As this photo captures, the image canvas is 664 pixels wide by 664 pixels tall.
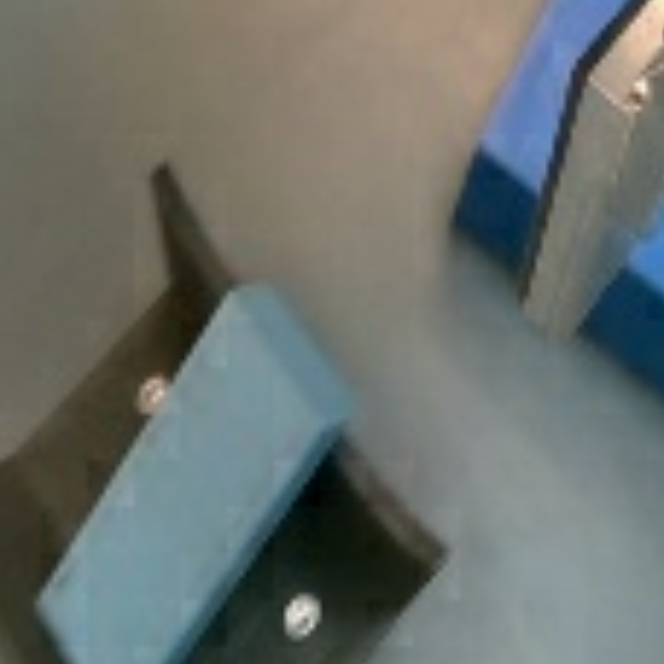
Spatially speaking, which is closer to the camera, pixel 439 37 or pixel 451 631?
pixel 451 631

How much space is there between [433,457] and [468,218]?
70 millimetres

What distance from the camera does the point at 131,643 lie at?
0.272 meters

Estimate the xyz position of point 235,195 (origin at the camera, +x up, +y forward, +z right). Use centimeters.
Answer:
(4.1, 35.4, -3.8)

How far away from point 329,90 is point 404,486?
125 millimetres

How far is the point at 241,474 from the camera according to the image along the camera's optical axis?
0.254 m

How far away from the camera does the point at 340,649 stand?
1.013 feet

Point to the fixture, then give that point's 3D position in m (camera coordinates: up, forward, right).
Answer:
(32, 515), at (-0.046, 0.306, -0.101)

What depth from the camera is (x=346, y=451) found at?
0.891ft

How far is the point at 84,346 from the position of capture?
0.335 meters

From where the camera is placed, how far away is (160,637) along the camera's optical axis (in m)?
0.269

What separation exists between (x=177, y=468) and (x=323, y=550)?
0.238ft

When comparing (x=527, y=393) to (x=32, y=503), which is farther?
(x=527, y=393)

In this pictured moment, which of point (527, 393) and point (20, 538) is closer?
point (20, 538)

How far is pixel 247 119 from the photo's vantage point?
0.363 meters

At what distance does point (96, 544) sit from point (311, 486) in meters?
0.071

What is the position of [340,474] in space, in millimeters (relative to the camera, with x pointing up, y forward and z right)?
(-31, 273, 2)

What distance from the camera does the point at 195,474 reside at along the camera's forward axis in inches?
10.25
